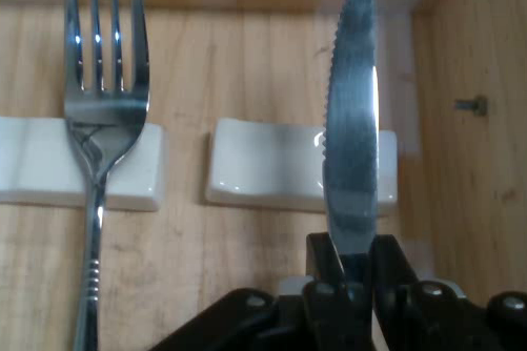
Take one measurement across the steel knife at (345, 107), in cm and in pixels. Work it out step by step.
Real size ~ 1.4 cm
Opposite edges: (328, 107), (378, 108)
Size in the image = sqrt((378 - 328)**2 + (108 - 107)**2) = 50 px
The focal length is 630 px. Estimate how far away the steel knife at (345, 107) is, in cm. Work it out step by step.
Depth = focal length * real size / size in the image = 630 * 1.4 / 50 = 17.6 cm
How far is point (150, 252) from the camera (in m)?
0.252
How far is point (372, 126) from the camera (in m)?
0.176
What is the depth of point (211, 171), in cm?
24.9
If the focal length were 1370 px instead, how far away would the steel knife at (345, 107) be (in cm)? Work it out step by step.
Depth = focal length * real size / size in the image = 1370 * 1.4 / 50 = 38.4 cm
